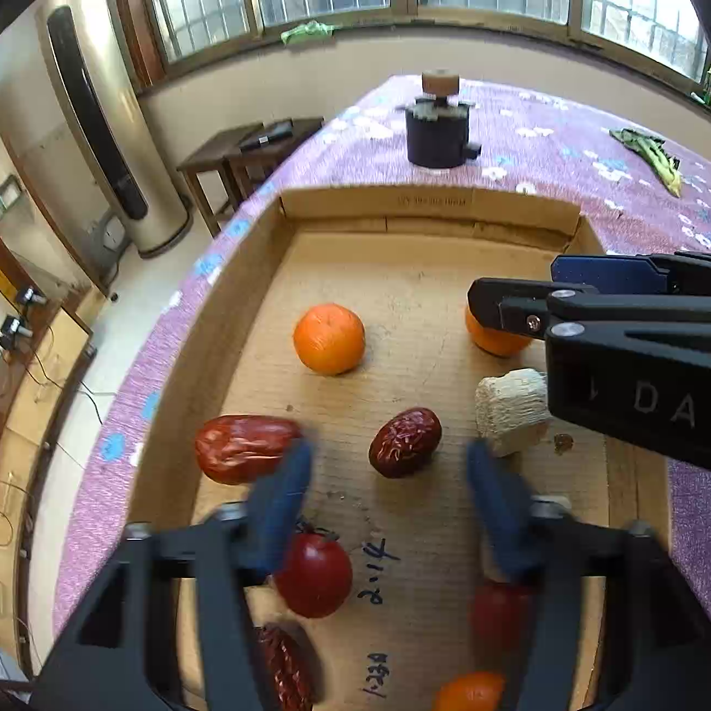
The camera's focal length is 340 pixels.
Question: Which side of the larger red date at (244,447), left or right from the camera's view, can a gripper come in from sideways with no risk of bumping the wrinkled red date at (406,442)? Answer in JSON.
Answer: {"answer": "left"}

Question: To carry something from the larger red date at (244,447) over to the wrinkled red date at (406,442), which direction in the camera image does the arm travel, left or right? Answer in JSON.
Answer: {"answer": "right"}

